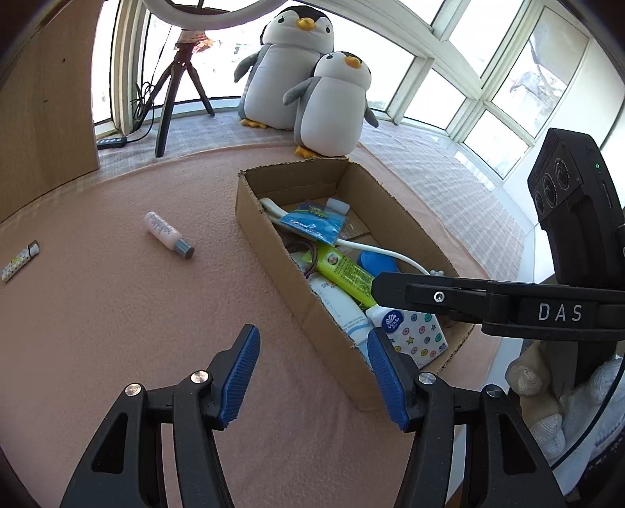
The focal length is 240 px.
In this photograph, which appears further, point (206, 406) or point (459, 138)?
point (459, 138)

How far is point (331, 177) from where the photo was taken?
0.316 meters

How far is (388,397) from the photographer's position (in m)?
0.074

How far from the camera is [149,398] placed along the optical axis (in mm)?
63

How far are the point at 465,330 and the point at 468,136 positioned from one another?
156.1 cm

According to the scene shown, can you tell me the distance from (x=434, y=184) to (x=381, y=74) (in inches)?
18.13

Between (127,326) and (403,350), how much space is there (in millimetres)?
250

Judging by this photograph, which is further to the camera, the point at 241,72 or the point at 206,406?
the point at 241,72

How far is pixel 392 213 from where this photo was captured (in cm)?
29.1

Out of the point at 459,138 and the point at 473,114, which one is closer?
the point at 473,114

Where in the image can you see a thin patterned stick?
(19, 259)

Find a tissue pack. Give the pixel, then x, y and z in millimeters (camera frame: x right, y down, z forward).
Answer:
[413, 332], at (88, 58, 193)

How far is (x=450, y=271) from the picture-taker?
0.251 m

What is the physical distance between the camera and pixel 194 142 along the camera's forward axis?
1.125 feet

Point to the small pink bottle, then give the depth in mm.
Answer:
[168, 234], 210 mm

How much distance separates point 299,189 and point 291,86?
243 millimetres

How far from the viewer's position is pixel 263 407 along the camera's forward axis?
169 millimetres

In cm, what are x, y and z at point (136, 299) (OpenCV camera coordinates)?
(-16.6, 3.1, 18.0)

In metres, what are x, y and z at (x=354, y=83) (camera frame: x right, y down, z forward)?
(0.067, -0.306, 0.312)

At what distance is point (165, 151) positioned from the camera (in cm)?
30.9

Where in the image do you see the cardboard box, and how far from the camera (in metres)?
(273, 250), 0.206 metres
